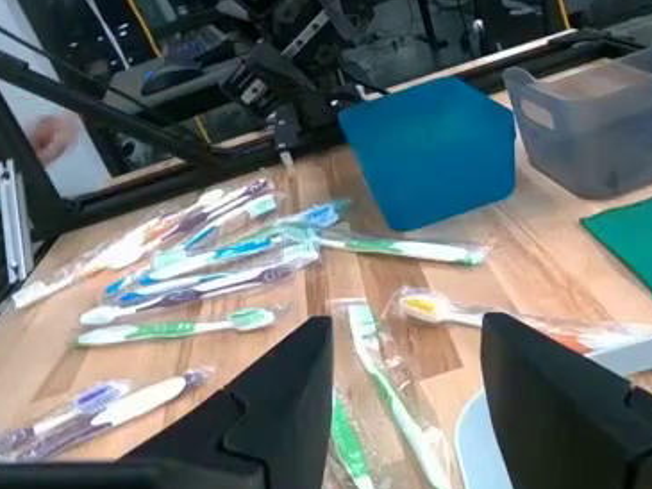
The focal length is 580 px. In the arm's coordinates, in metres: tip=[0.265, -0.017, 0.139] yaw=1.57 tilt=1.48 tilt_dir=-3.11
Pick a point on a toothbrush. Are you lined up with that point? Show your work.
Toothbrush: at (363, 327)
Where the gripper would land if lowered vertically: below the image
Error right in the image ≈ -0.056 m
Error up in the image ≈ 0.219 m
Image right, in the arm's axes = (cos(yaw), sin(yaw)) = (cos(1.57), sin(1.57)) = (0.001, 1.000)
Image up, in the arm's axes = (-sin(yaw), cos(yaw)) = (-1.000, 0.001)
Move = error right * image right + error up * image up = -0.056 * (0.001, 1.000) + 0.219 * (-1.000, 0.001) = (-0.219, -0.056) m
Goal = tip + move = (0.265, -0.017) + (-0.219, -0.056) = (0.046, -0.073) m
Distance to move = sqrt((-0.219)^2 + (-0.056)^2) = 0.226 m
Lined up (within 0.02 m)? 0.226 >= 0.02, so no
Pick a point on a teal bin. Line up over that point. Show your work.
Teal bin: at (418, 170)
Where the gripper would land if lowered vertically: below the image
Error right in the image ≈ 0.004 m
Error up in the image ≈ 0.342 m
Image right, in the arm's axes = (cos(yaw), sin(yaw)) = (cos(1.57), sin(1.57)) = (0.001, 1.000)
Image up, in the arm's axes = (-sin(yaw), cos(yaw)) = (-1.000, 0.001)
Move = error right * image right + error up * image up = 0.004 * (0.001, 1.000) + 0.342 * (-1.000, 0.001) = (-0.342, 0.004) m
Goal = tip + move = (0.265, -0.017) + (-0.342, 0.004) = (-0.077, -0.013) m
Distance to move = sqrt((-0.342)^2 + 0.004^2) = 0.342 m
Lined up already (within 0.02 m)? 0.342 >= 0.02, so no
